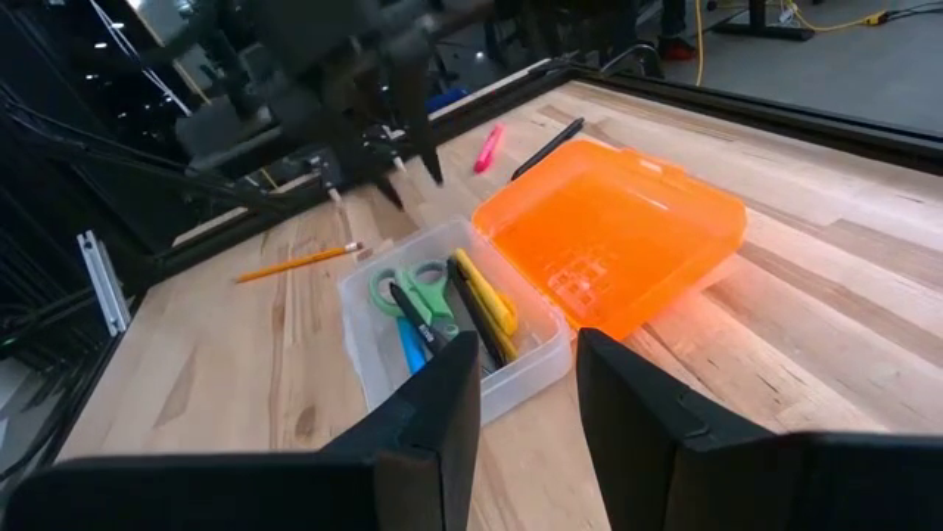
From fingertips to the green-handled scissors, what's the distance? (in millimeters) Tell me briefly. -> Something like 295 mm.
left or right of the jaws: the lid
Tell me briefly. -> The lid? right.
In gripper-forward terms, how far away is the lid from the tips? (in millimeters) Tell me briefly. -> About 285 mm.
